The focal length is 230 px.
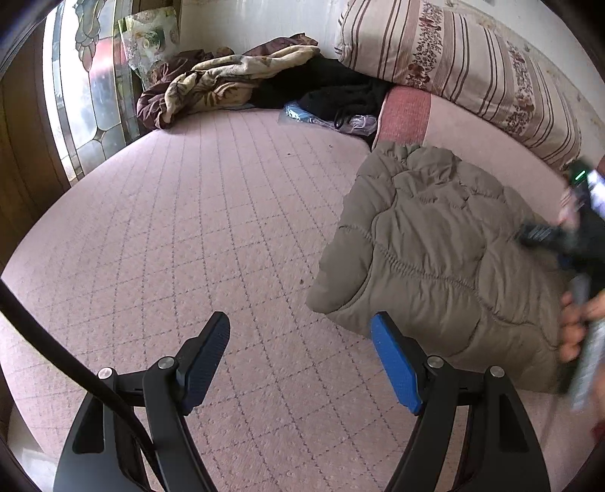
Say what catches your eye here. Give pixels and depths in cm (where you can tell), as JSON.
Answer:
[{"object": "pink pillow", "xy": [472, 144], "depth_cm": 37.4}, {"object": "olive quilted jacket", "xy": [434, 246]}, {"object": "striped bolster", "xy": [453, 56]}]

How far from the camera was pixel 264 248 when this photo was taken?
244mm

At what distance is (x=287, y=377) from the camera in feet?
0.533

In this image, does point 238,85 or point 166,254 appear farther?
point 238,85

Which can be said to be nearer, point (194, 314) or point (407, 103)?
point (194, 314)

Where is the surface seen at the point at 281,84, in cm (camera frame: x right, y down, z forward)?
(-5.4, -46.1, 51.3)

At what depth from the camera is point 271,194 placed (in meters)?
0.309

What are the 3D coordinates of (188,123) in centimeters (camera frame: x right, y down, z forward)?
(-27.4, -31.4, 45.1)

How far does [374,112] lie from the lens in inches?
19.20

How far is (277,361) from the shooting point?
0.558 feet

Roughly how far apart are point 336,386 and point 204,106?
0.642 metres

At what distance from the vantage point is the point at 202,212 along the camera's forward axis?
0.880 feet

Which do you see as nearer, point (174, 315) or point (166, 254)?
point (174, 315)

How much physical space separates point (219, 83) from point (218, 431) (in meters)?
0.672

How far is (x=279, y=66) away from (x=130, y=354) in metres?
0.642

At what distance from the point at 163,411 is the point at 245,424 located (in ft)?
0.386

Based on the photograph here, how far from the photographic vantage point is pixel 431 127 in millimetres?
397

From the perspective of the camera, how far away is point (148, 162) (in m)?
0.341
